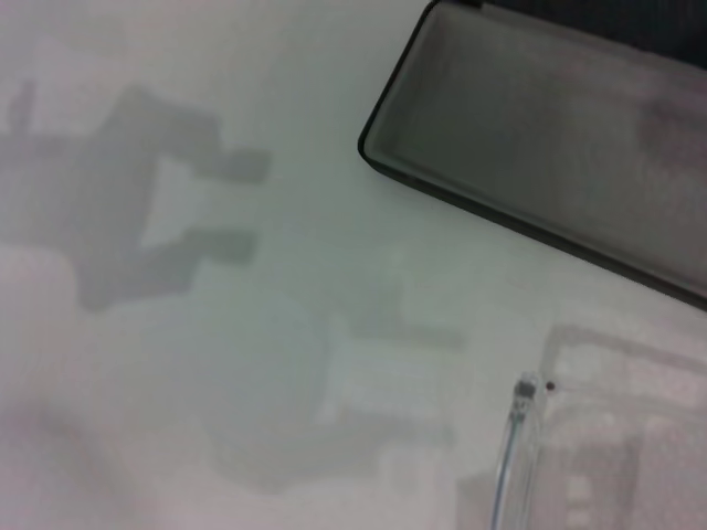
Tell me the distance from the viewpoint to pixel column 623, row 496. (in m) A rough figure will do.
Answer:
0.20 m.
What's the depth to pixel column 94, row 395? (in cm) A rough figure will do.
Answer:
27 cm.
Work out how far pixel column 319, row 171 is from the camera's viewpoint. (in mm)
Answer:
257 mm.
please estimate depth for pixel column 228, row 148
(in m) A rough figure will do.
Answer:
0.27 m.
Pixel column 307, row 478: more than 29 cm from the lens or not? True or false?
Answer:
False.
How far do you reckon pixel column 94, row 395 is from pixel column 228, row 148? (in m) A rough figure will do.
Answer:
0.11 m.
